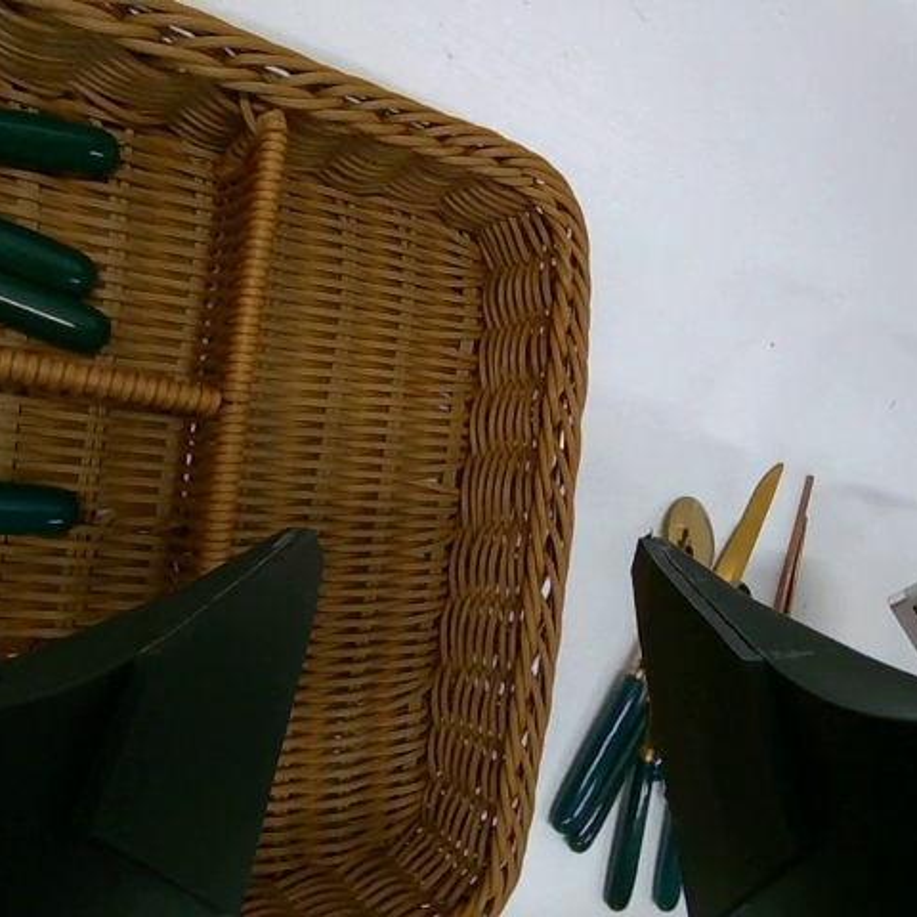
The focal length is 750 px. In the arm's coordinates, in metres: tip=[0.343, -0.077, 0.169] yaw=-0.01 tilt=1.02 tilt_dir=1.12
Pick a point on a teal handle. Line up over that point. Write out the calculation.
Teal handle: pixel (6, 134)
Where the gripper would land: (252, 509)
Gap right in the image ≈ -0.076 m
Gap up in the image ≈ 0.111 m
Image right, in the arm's axes = (cos(yaw), sin(yaw)) = (cos(-0.01), sin(-0.01)) = (1.000, -0.010)
Image up, in the arm's axes = (-sin(yaw), cos(yaw)) = (0.010, 1.000)
Move = gap right × image right + gap up × image up = -0.076 × (1.000, -0.010) + 0.111 × (0.010, 1.000) = (-0.075, 0.112) m
New position = tip + move = (0.343, -0.077) + (-0.075, 0.112) = (0.268, 0.035) m
Length of the move = √((-0.075)² + 0.112²) = 0.135 m
Lined up before the move (within 0.02 m)? 0.135 ≥ 0.02, so no
